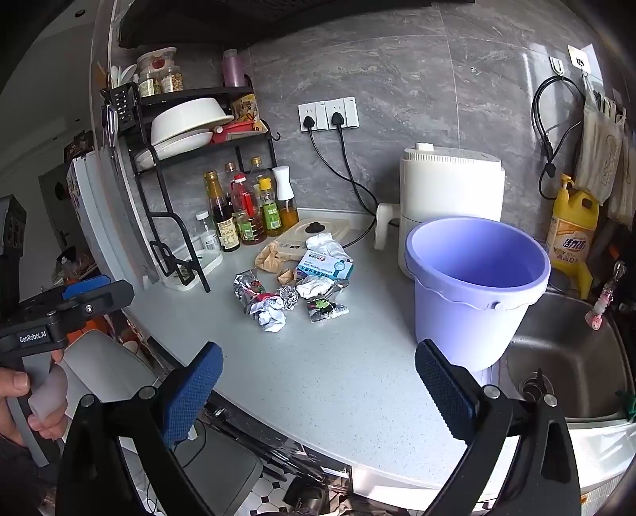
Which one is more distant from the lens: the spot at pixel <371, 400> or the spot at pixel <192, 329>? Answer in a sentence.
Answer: It's the spot at pixel <192, 329>.
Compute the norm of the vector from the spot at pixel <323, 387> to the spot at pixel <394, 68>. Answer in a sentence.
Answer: I get 0.688 m.
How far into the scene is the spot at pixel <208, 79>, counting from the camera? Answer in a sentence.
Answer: It's roughly 0.560 m from the lens.
